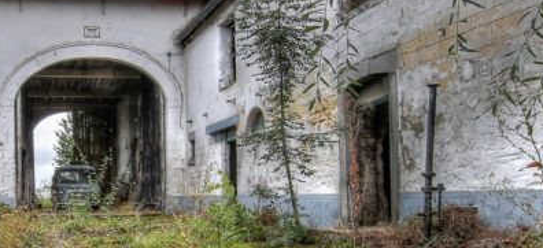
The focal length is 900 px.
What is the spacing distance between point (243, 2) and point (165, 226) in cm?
450

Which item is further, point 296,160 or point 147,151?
point 147,151

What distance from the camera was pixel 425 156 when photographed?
9593mm

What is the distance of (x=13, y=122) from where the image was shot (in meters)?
20.9

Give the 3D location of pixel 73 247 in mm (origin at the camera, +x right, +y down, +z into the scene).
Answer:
(-1466, 911, 6693)

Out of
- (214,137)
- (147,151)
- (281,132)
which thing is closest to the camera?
(281,132)

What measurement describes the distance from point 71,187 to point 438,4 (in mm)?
16845

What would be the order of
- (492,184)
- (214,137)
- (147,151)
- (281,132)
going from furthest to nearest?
(147,151) > (214,137) > (281,132) > (492,184)

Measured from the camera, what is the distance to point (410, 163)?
33.1 ft

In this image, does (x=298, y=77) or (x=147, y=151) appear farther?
(x=147, y=151)

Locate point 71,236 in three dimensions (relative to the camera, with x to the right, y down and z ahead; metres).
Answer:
(-1.71, 0.96, 7.75)

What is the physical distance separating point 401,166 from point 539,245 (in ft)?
13.7

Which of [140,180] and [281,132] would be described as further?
[140,180]

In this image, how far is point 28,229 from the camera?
790cm

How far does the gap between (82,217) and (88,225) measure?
0.09m

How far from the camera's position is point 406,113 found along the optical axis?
405 inches

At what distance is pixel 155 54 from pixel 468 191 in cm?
1397

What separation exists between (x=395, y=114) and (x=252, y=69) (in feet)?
18.6

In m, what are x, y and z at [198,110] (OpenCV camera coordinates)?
(-1.70, -0.32, 20.81)

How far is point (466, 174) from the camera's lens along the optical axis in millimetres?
8871

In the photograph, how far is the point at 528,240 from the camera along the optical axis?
21.5 ft

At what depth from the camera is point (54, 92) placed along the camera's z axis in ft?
95.1

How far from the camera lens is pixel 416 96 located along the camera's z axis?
395 inches
